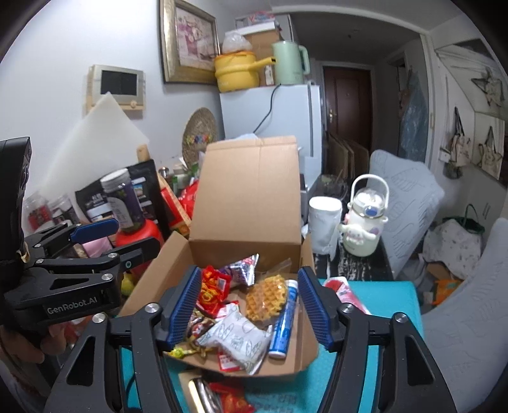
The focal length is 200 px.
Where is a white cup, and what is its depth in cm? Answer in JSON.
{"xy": [324, 222], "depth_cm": 41.5}
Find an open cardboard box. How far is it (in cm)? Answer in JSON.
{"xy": [251, 197], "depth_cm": 40.2}
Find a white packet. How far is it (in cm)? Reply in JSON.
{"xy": [237, 337], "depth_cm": 24.5}
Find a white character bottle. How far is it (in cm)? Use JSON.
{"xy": [365, 222], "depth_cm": 37.7}
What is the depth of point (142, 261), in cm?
12.7
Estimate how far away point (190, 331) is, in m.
0.26
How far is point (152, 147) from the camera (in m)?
0.63
